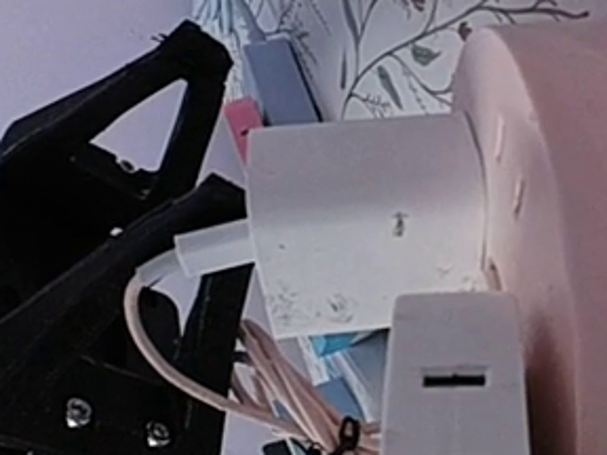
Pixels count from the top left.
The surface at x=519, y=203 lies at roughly 9.4 centimeters from the camera.
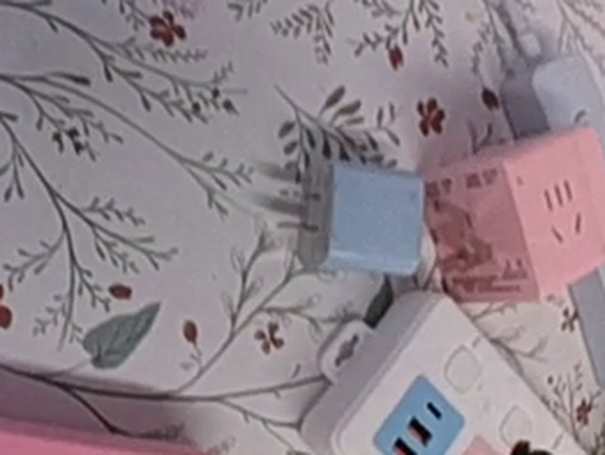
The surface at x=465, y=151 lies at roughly 36.2 centimeters from the camera.
